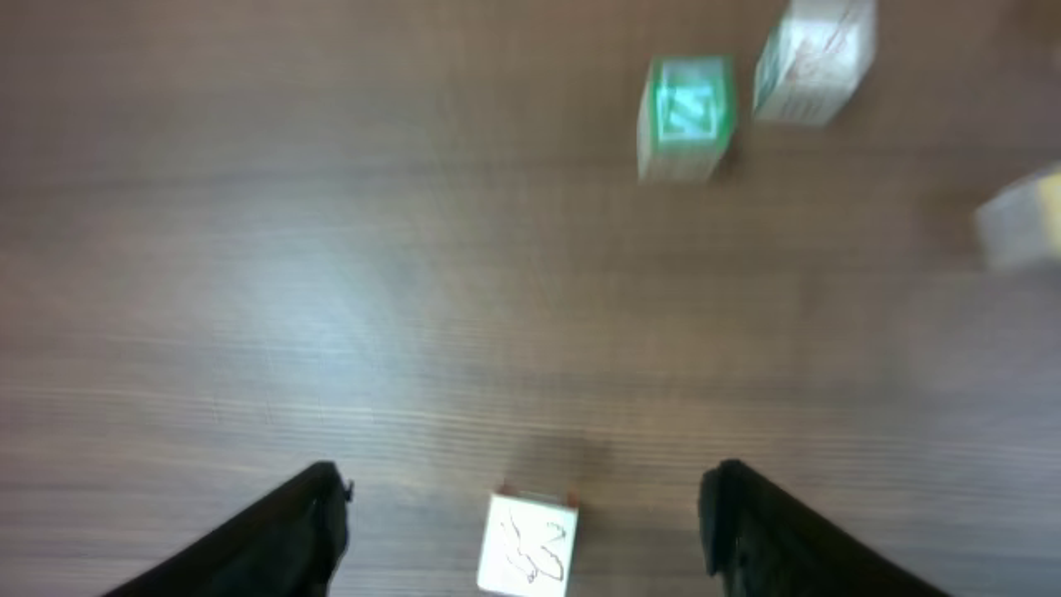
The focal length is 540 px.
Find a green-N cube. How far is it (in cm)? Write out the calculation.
Location: (687, 121)
Opposite edges: (687, 57), (687, 179)
Span in pixels = 179 - 57 = 122 px
Physical span ~ 4.8 cm
Distance from the camera = focal length * physical span / span in pixels = 540 * 4.8 / 122 = 21.2 cm
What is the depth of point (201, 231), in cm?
24.3
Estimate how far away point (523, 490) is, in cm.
21.3
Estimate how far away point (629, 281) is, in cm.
22.6
